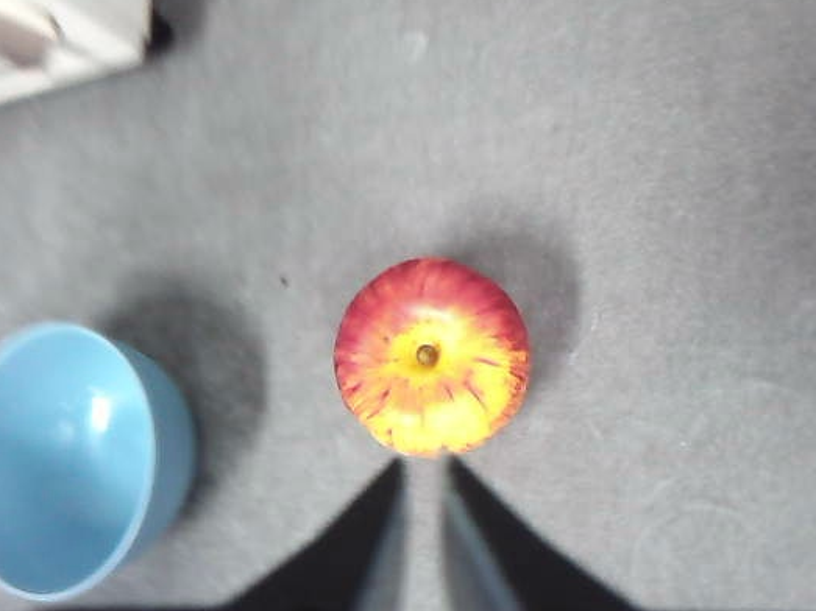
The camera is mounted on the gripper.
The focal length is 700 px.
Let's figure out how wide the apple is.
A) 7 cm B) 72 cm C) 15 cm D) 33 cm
A) 7 cm
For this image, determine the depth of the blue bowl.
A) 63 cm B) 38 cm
B) 38 cm
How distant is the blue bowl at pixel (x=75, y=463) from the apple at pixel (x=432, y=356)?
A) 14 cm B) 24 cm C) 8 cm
B) 24 cm
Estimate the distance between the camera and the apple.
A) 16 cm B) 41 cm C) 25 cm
C) 25 cm
